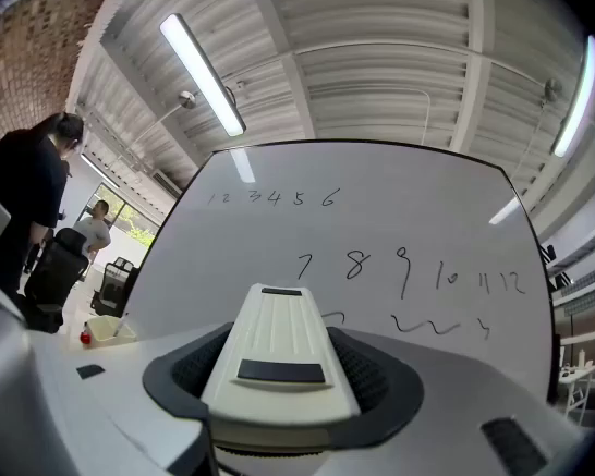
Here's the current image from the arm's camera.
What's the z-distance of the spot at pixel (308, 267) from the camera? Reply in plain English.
The camera sees the spot at pixel (308, 267) at a depth of 30.6 cm.

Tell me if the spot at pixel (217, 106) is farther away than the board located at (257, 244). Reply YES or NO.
YES.

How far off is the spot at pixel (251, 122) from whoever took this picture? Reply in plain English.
Along the camera's viewing axis, the spot at pixel (251, 122) is 154.9 cm out.

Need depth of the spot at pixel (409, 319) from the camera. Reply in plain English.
The camera sees the spot at pixel (409, 319) at a depth of 23.2 cm.

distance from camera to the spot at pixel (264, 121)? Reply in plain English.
The z-distance from the camera to the spot at pixel (264, 121) is 152.5 cm.

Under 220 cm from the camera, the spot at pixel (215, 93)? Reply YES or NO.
YES.

